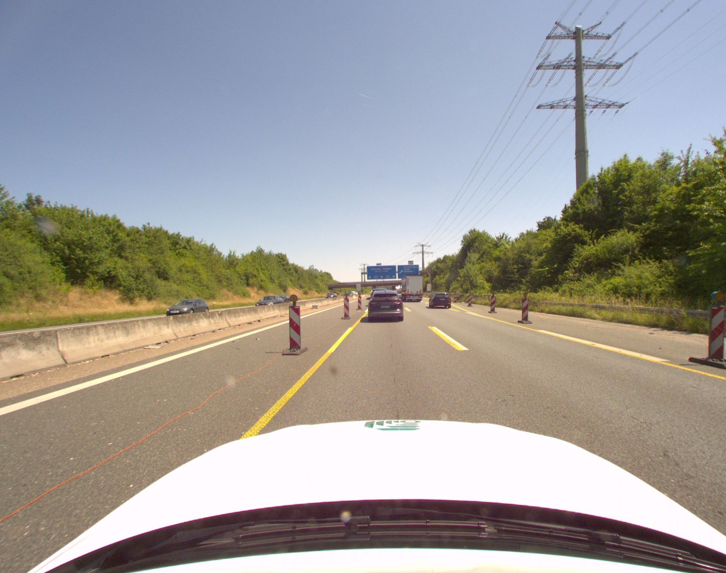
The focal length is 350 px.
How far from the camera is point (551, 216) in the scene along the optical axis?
44.8 metres

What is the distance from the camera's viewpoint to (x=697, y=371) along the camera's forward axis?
5905 mm

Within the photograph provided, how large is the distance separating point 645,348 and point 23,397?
42.0ft

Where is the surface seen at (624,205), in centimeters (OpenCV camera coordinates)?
(2236, -679, 2794)

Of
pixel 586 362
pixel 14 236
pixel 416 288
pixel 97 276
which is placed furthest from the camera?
pixel 416 288

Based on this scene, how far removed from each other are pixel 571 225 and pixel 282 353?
1176 inches

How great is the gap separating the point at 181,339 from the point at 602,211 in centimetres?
3315

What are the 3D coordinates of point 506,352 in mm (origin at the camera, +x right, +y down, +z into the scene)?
(3558, 1614, 8238)

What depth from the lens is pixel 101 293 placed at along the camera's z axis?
3854 cm

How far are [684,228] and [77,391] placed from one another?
2971cm

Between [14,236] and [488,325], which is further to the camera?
[14,236]

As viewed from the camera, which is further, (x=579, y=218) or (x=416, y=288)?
(x=416, y=288)

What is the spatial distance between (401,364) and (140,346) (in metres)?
7.69

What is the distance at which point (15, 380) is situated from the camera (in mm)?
6776

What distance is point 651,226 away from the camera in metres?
21.8

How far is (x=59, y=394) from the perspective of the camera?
18.6 feet

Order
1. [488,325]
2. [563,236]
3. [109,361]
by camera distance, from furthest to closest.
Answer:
[563,236] → [488,325] → [109,361]

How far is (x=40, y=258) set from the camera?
35.1 m

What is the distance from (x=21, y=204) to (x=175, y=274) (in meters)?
18.5

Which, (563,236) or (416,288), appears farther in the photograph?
(416,288)

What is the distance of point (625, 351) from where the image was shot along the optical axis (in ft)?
26.7

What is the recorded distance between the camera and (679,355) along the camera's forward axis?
7.45m

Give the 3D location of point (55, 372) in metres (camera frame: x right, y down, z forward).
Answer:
(-6.08, 1.70, 7.36)
